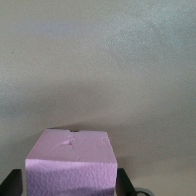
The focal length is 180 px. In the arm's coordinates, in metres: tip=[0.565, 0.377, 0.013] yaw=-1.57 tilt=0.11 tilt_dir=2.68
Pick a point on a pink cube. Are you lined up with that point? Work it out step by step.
Pink cube: at (71, 178)
Going straight down, the gripper lands at: (68, 172)
Error right in the picture: about 0.007 m
Error up in the picture: about 0.025 m, after correcting for the viewing angle (in raw pixels, the point is below the landing spot)
Picture right, in the arm's axes = (cos(yaw), sin(yaw)) = (cos(-1.57), sin(-1.57)) = (0.001, -1.000)
Picture up, in the arm's axes = (-sin(yaw), cos(yaw)) = (1.000, 0.001)
Move = error right * picture right + error up * picture up = 0.007 * (0.001, -1.000) + 0.025 * (1.000, 0.001) = (0.025, -0.007) m
New position = tip + move = (0.565, 0.377) + (0.025, -0.007) = (0.590, 0.370) m
Length of the move = sqrt(0.025^2 + (-0.007)^2) = 0.026 m
Lined up (within 0.02 m)? 0.026 >= 0.02, so no
